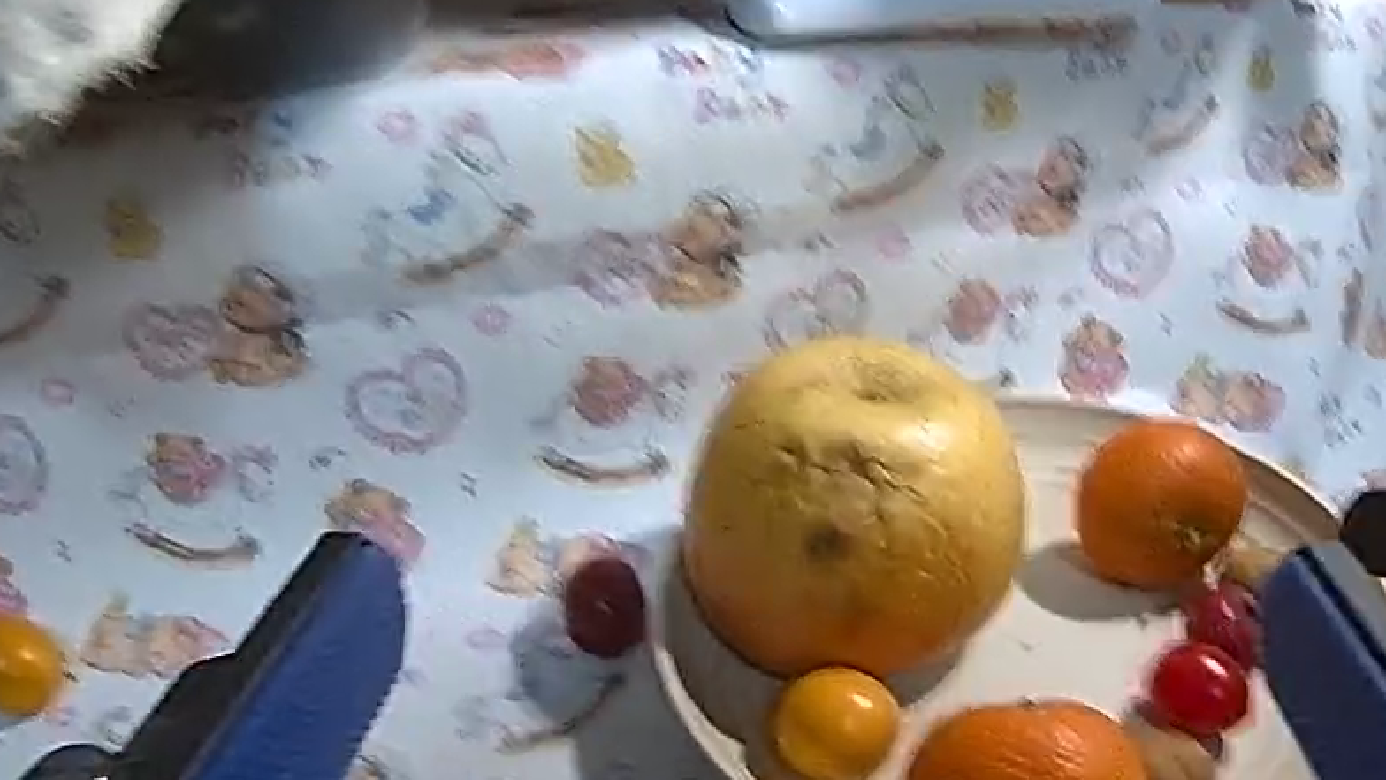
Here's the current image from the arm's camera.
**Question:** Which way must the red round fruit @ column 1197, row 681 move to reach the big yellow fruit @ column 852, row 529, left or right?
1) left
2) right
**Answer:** 1

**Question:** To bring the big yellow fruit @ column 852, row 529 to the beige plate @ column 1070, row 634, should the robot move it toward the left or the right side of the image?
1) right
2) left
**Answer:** 1

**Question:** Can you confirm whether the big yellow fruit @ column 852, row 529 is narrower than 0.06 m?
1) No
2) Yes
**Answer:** 1

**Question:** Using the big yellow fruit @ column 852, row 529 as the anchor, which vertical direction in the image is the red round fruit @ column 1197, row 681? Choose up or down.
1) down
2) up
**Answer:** 1

